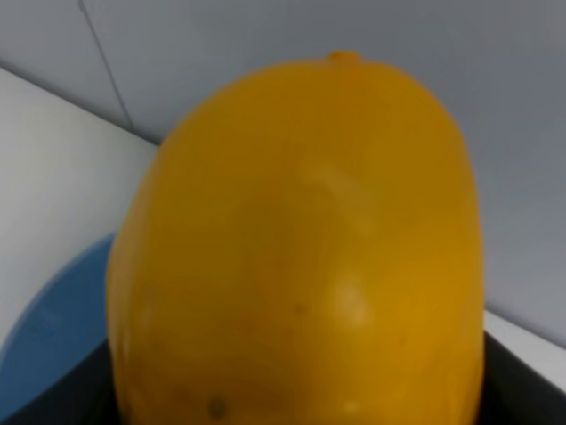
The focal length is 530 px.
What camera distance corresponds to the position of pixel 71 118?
42.6 cm

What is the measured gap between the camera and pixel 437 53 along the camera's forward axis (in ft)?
0.640

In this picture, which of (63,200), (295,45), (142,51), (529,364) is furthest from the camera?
(63,200)

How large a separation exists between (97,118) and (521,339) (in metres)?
0.389

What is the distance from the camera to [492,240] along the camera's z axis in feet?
0.917

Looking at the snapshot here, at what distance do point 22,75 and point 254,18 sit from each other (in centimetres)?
30.1

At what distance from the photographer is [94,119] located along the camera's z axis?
1.395 ft

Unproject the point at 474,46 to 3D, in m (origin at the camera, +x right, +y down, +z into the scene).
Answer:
(0.065, -0.056, 0.185)

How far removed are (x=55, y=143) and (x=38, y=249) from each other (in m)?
0.090

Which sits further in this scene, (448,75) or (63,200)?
(63,200)

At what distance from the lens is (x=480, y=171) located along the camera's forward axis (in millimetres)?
238

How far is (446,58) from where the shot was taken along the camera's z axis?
7.68 inches

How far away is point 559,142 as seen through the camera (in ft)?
0.664

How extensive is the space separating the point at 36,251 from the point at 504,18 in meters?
0.321

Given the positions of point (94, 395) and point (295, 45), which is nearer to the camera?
point (94, 395)

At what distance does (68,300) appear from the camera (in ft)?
0.914

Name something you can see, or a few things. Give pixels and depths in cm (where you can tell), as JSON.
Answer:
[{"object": "mango", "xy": [301, 247]}, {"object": "blue bowl", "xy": [52, 327], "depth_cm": 27.3}]

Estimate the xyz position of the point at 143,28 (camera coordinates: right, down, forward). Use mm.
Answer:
(-71, -93, 274)
